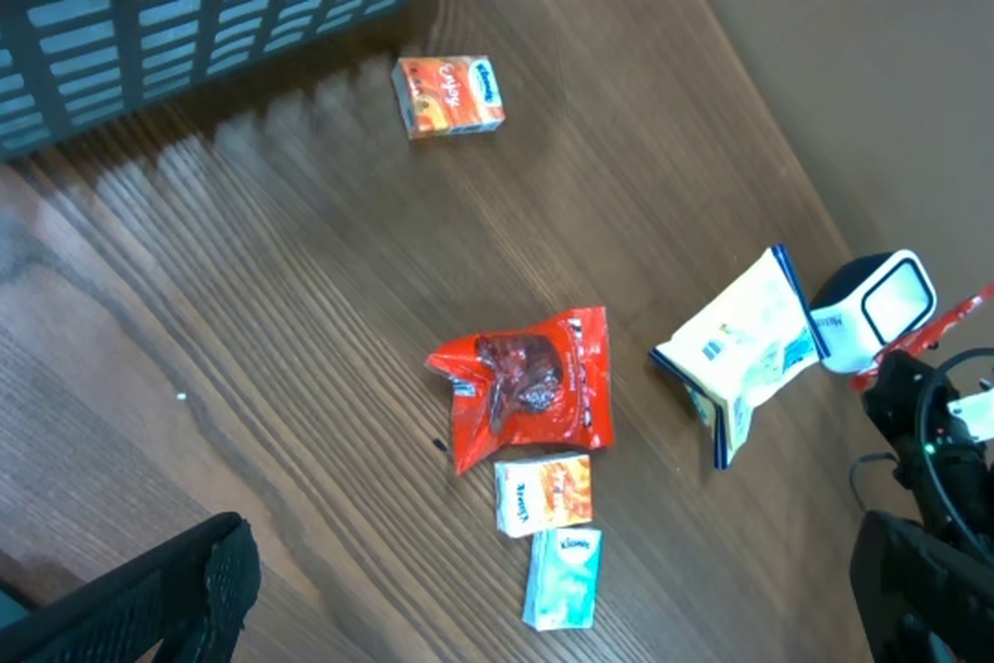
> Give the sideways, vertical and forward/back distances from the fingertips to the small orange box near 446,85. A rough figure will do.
8 centimetres to the left, 4 centimetres up, 40 centimetres forward
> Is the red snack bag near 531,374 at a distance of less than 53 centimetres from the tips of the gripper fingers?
yes
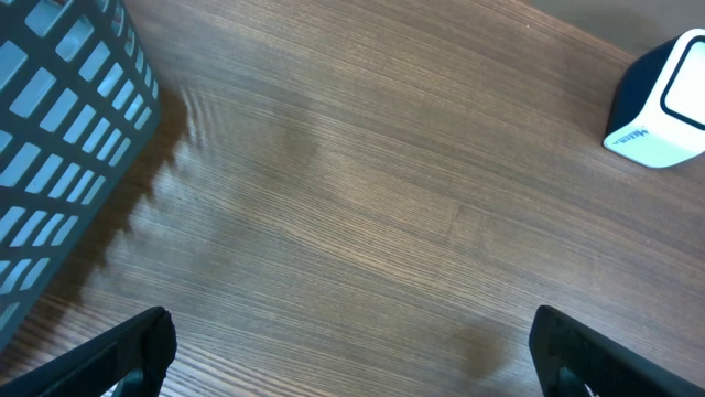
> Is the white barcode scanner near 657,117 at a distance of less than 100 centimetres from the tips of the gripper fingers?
yes
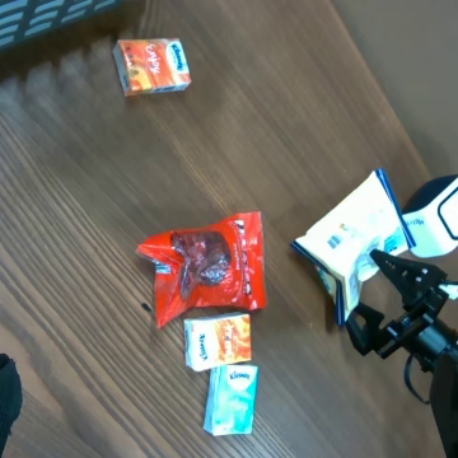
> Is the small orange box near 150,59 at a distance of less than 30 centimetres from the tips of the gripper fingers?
no
